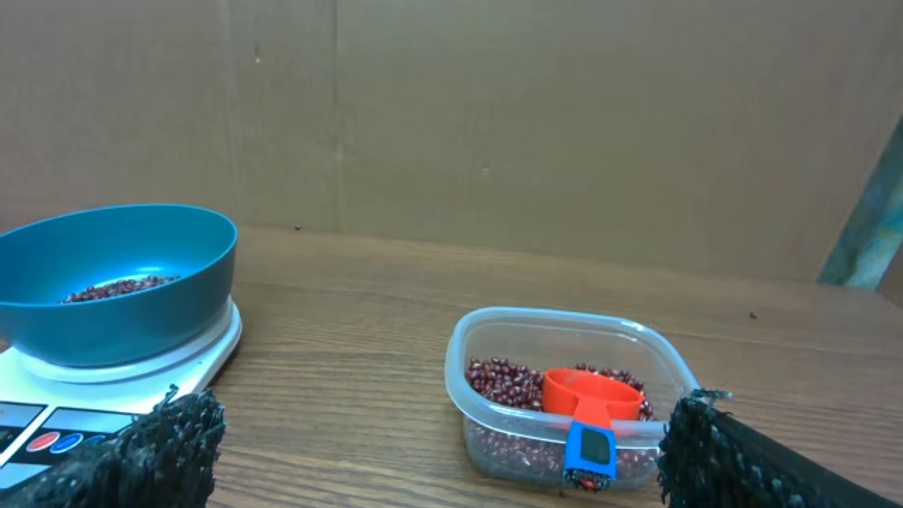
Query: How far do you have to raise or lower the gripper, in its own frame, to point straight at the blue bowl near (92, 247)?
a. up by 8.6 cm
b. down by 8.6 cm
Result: b
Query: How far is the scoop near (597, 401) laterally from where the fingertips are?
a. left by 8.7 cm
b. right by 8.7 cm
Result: b
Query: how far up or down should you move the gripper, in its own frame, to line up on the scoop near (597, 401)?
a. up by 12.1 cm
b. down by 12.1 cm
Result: b
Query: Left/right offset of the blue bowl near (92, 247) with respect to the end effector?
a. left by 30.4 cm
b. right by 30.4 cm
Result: a
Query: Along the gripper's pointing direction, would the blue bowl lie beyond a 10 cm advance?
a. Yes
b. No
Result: a
